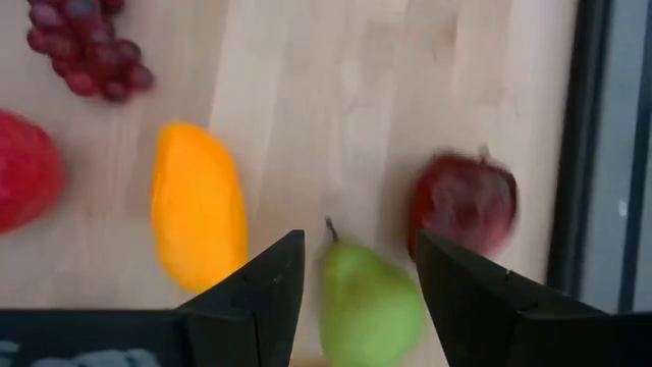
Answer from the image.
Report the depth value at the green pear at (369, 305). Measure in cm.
The depth is 20.0cm.
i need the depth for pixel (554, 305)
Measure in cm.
Roughly 5.8cm.
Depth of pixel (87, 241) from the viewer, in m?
Close to 0.224m.
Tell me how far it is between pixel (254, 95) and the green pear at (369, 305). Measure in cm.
That's roughly 17.0cm.
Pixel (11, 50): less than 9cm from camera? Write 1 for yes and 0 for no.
0
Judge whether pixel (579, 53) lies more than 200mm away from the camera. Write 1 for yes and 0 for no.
1
